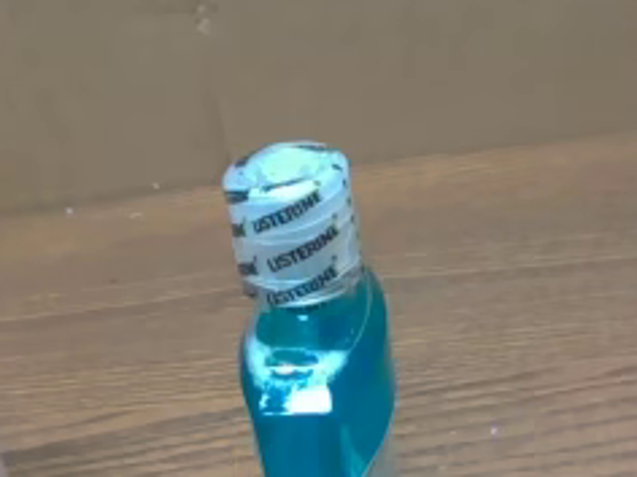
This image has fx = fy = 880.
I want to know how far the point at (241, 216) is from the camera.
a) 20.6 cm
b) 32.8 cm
a) 20.6 cm
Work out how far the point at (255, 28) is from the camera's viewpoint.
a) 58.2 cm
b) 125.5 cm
a) 58.2 cm
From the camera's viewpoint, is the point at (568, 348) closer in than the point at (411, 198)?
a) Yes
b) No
a) Yes
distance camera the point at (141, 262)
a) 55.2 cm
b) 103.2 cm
a) 55.2 cm
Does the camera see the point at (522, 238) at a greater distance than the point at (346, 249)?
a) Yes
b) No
a) Yes
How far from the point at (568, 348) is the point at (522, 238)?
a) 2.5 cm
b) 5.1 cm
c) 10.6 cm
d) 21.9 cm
c) 10.6 cm
